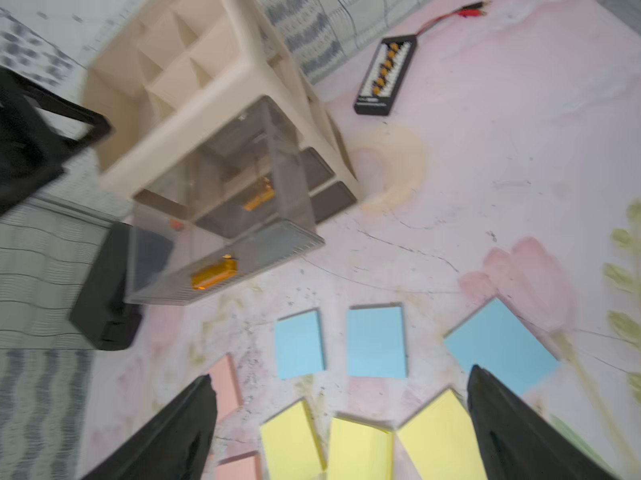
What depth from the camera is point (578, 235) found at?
0.888 feet

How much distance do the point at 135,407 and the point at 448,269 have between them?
61.5 centimetres

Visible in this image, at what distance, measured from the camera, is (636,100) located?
0.28m

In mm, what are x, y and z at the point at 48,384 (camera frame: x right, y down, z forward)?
(-576, 287, 624)

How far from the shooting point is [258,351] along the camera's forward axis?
1.441ft

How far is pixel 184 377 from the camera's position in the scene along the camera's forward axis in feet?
1.66

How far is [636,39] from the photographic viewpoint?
293 mm

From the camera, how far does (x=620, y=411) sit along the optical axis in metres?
0.22

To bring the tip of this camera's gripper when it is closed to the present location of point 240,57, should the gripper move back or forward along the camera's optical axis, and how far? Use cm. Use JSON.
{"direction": "forward", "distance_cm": 12.4}

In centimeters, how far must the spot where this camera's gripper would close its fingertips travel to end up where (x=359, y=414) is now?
28.8

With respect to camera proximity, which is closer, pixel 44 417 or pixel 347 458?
pixel 347 458

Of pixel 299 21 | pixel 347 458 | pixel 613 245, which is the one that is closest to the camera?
pixel 613 245

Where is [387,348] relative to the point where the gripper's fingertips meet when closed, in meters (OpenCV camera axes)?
(0.077, 0.076, 0.235)

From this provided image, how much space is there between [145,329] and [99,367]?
0.16 metres

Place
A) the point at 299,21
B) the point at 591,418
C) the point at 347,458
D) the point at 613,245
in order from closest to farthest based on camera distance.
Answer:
the point at 591,418, the point at 613,245, the point at 347,458, the point at 299,21

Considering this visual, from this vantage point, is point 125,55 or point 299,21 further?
point 299,21

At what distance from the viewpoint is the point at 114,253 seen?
63.4 cm

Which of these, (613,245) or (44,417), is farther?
(44,417)

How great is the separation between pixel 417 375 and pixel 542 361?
5.01 inches

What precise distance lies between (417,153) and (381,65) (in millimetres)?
183

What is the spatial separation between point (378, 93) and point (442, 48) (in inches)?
4.93

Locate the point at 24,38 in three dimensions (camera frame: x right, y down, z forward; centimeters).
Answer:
(-47.4, -30.3, 46.3)

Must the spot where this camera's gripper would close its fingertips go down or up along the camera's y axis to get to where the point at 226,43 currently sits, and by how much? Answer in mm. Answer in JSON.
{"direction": "up", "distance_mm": 216}

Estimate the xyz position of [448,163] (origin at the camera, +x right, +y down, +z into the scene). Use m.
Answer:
(0.184, -0.102, 0.369)

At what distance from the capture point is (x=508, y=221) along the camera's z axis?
0.31 meters

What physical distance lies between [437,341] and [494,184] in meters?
0.20

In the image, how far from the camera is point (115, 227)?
0.67 metres
